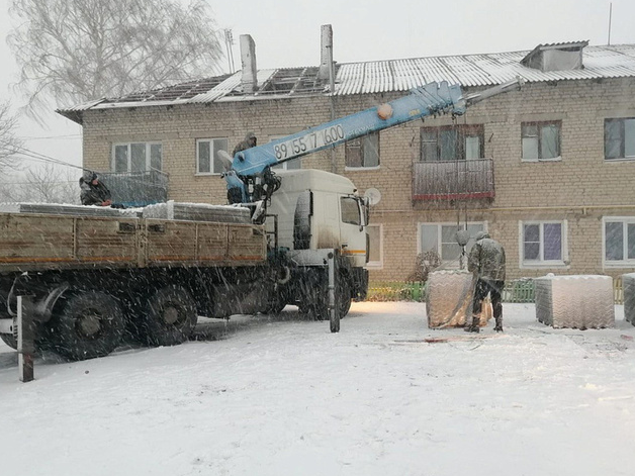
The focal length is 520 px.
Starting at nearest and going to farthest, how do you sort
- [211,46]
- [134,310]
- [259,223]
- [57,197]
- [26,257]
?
1. [26,257]
2. [134,310]
3. [259,223]
4. [211,46]
5. [57,197]

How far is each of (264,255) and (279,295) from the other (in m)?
1.46

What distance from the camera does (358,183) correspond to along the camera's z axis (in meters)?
18.4

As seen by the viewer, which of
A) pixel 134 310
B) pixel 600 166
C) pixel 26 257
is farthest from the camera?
pixel 600 166

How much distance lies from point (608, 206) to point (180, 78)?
19.7 m

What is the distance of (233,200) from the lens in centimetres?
1105

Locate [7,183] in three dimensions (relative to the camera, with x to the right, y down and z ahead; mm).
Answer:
(-18752, -3308, 30801)

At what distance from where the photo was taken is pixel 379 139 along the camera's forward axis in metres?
18.3

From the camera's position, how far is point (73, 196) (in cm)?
3563

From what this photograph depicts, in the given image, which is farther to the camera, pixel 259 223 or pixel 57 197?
pixel 57 197

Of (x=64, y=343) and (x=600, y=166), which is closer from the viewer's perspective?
(x=64, y=343)

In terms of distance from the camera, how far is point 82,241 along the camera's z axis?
6587mm

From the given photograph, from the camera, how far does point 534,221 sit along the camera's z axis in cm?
1782

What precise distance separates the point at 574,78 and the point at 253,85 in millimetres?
10886

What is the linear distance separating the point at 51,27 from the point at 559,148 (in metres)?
22.1

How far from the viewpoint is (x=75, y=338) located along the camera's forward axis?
6.73 metres

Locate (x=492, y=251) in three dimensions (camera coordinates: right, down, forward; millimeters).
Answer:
(2878, 217, 8692)

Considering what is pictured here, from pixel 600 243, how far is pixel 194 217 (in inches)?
567

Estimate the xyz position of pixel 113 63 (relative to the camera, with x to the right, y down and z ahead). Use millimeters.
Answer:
(-9700, -8326, 24518)

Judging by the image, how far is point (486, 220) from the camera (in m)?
17.9

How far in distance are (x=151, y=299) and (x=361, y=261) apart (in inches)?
206

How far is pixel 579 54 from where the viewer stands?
18.4m

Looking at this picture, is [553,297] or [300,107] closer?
[553,297]
